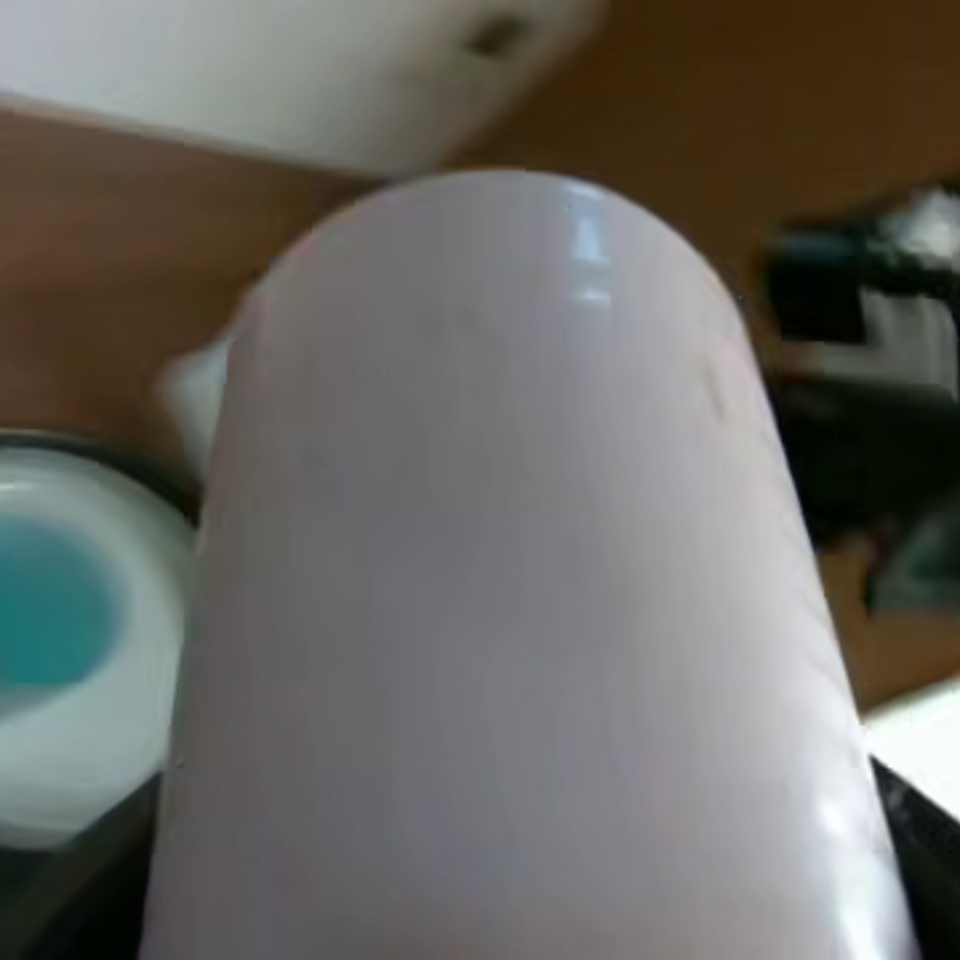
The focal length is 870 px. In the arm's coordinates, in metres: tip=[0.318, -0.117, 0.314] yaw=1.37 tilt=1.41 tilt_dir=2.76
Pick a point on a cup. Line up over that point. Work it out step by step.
Cup: pixel (502, 588)
Spot straight below the gripper: (517, 788)
Offset right in the picture: about -0.027 m
Offset up in the picture: about -0.004 m
Picture right, in the arm's axes = (cos(yaw), sin(yaw)) = (cos(1.37), sin(1.37)) = (0.199, 0.980)
Picture up, in the arm's axes = (-sin(yaw), cos(yaw)) = (-0.980, 0.199)
Move = offset right * picture right + offset up * picture up = -0.027 * (0.199, 0.980) + (-0.004) * (-0.980, 0.199) = (-0.001, -0.027) m
New position = tip + move = (0.318, -0.117) + (-0.001, -0.027) = (0.317, -0.144) m
Length of the move = sqrt((-0.001)^2 + (-0.027)^2) = 0.027 m
Lined up to begin with (within 0.02 m)? 0.027 >= 0.02, so no
